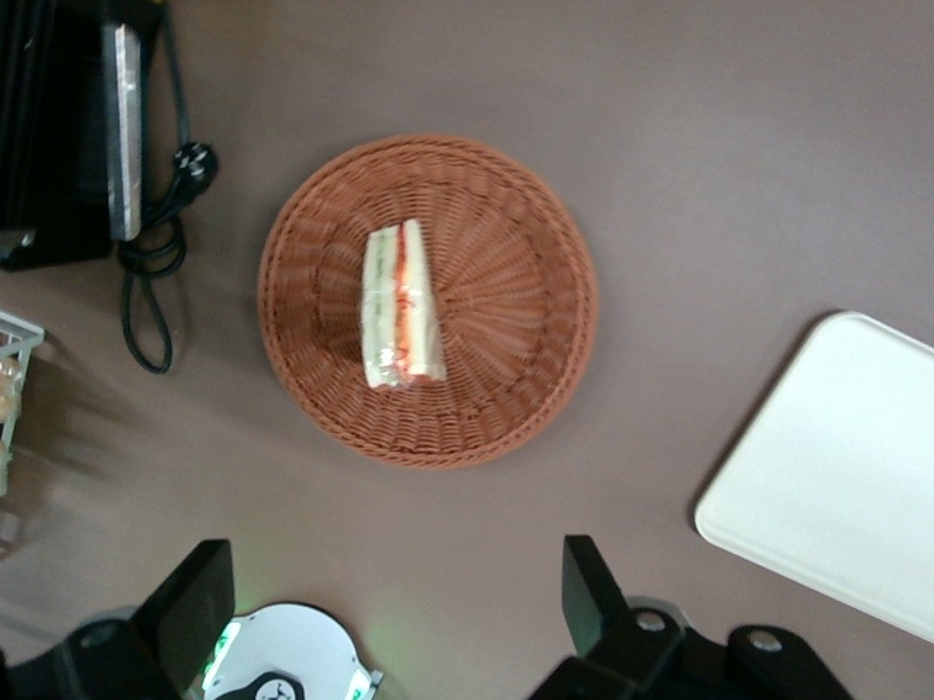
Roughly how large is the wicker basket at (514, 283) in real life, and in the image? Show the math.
Physical span ~ 29.0 cm
Edge pixels: (259, 301), (596, 301)
Span in the image = 596 - 259 = 337 px
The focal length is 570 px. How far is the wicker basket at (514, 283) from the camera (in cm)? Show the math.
Distance from the camera = focal length * physical span / span in the image = 570 * 29.0 / 337 = 49.1 cm
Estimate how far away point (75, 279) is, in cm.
55.8
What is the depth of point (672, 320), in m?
0.530
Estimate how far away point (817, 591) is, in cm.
59.9
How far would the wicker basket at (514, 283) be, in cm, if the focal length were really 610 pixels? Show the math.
Distance from the camera = focal length * physical span / span in the image = 610 * 29.0 / 337 = 52.5 cm
